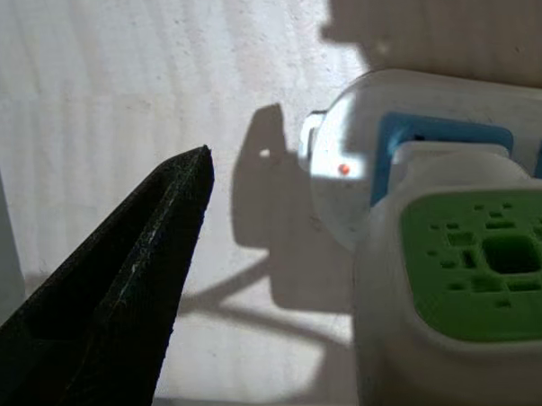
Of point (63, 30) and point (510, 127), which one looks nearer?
point (510, 127)

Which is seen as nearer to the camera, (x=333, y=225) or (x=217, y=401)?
(x=333, y=225)

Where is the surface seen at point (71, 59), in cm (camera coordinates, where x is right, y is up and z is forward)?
(-6.3, 4.7, 20.9)

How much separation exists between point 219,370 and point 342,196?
0.092m

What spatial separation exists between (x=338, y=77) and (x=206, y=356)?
11.4 centimetres

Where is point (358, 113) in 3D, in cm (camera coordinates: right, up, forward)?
(2.5, 2.5, 16.6)

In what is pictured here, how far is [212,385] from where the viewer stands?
0.760ft

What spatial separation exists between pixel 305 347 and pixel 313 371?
0.034 ft

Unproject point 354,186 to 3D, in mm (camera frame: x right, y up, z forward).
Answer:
(25, 5, 173)

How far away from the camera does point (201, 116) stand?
0.654 feet

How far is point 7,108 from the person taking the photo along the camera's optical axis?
8.68 inches

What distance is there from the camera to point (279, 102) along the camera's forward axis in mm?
189

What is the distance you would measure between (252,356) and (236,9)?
12.1 centimetres

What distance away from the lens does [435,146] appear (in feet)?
0.513

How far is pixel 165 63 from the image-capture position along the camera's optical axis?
199mm

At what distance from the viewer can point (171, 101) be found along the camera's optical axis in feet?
0.660

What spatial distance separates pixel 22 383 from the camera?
76mm

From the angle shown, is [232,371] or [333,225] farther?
[232,371]

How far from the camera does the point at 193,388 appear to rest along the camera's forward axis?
23.5cm

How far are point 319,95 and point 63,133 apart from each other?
0.296 feet
